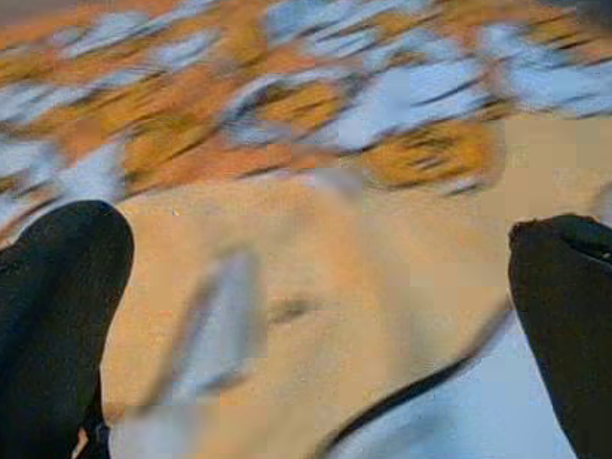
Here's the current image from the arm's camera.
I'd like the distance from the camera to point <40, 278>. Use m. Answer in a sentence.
The distance from the camera to point <40, 278> is 0.072 metres.
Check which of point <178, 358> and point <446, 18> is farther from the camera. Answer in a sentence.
Of point <178, 358> and point <446, 18>, the camera is farther from point <446, 18>.
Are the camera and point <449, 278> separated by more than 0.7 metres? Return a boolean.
False
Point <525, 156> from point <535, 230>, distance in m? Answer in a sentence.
The real-world distance between point <525, 156> and point <535, 230> is approximately 0.395 metres.
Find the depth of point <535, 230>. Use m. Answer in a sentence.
Point <535, 230> lies at roughly 0.098 metres from the camera.
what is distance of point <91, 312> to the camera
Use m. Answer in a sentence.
As far as I can tell, point <91, 312> is 0.085 metres from the camera.
